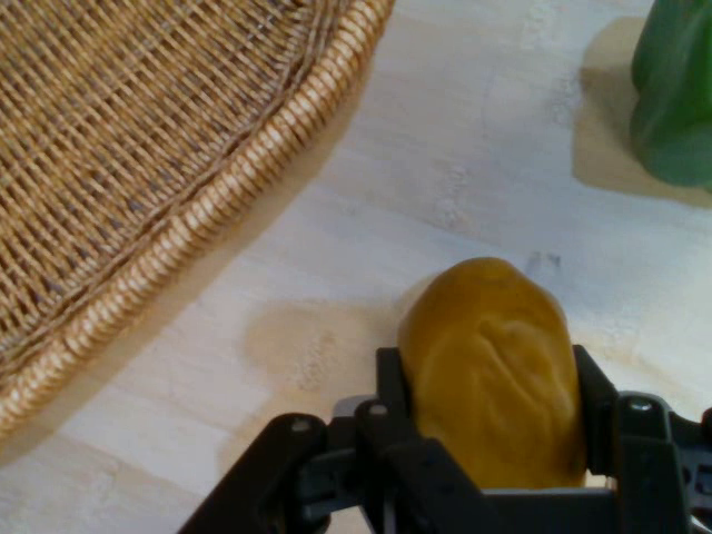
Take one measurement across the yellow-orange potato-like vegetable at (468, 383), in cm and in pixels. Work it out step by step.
Real span ≈ 3.9 cm
Edge pixels: (411, 394), (575, 363)
Span in the image = √((575 − 411)² + (394 − 363)²) = 167 px
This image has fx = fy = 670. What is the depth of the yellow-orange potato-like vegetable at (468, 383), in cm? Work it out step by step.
Depth = focal length × real span ÷ span in the image = 670 × 3.9 ÷ 167 = 15.6 cm
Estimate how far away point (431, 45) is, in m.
0.27
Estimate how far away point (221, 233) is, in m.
0.19
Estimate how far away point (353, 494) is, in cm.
13.5
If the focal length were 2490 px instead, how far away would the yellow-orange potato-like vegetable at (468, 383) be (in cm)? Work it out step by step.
Depth = focal length × real span ÷ span in the image = 2490 × 3.9 ÷ 167 = 58.1 cm
